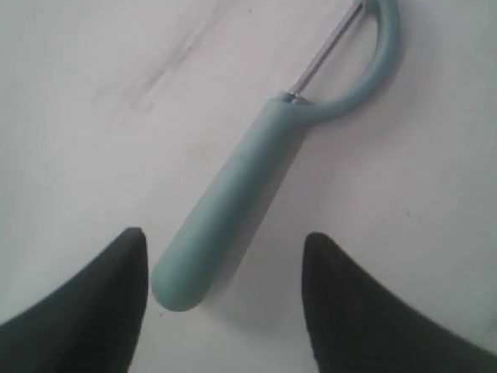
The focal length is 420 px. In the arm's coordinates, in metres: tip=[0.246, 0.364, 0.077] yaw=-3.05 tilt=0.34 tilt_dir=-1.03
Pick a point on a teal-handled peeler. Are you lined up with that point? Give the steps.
Teal-handled peeler: pixel (243, 195)
Going straight down, the gripper lands at: (245, 228)
Offset right in the picture ≈ -0.001 m
Offset up in the picture ≈ 0.014 m
Picture right, in the arm's axes = (cos(yaw), sin(yaw)) = (cos(-3.05), sin(-3.05)) = (-0.996, -0.091)
Picture up, in the arm's axes = (-sin(yaw), cos(yaw)) = (0.091, -0.996)
Move = offset right × picture right + offset up × picture up = -0.001 × (-0.996, -0.091) + 0.014 × (0.091, -0.996) = (0.002, -0.014) m
New position = tip + move = (0.246, 0.364) + (0.002, -0.014) = (0.248, 0.350) m
Length of the move = √(0.002² + (-0.014)²) = 0.014 m
Lined up (within 0.02 m)? 0.014 < 0.02, so yes
